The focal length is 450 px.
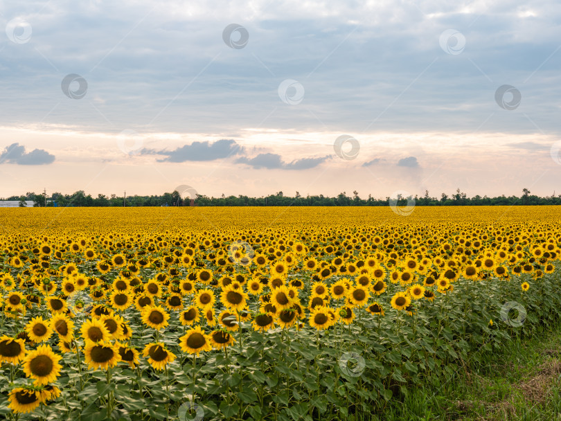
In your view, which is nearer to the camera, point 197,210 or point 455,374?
point 455,374

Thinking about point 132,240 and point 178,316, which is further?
point 132,240

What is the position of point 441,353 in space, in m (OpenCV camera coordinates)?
(2.85, 2.53, 7.89)

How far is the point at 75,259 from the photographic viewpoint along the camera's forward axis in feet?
41.1

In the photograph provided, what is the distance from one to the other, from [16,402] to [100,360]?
29.2 inches

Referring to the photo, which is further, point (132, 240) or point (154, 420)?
point (132, 240)

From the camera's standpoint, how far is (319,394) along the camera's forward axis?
5.93m

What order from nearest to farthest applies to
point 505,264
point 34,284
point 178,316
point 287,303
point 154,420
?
point 154,420, point 287,303, point 178,316, point 34,284, point 505,264

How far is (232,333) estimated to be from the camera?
607cm

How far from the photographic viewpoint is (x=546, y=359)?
8352 millimetres

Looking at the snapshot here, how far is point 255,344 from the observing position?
5.70m

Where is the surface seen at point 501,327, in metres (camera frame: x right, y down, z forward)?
(4.79, 2.53, 9.69)

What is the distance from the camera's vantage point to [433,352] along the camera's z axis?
742 centimetres

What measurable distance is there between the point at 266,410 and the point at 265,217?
48.2 meters

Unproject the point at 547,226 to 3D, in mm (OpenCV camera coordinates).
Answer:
(17433, 1017, 29125)

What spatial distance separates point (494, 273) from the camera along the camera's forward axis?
1116 centimetres

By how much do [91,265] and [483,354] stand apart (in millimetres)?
9948

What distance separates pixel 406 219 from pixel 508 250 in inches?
1278

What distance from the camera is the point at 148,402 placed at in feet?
15.8

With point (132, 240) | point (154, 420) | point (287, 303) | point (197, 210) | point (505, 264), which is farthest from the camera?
point (197, 210)

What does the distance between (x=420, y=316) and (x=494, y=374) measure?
192cm

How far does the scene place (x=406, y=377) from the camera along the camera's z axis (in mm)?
7344

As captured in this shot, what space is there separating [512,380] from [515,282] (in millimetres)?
3917
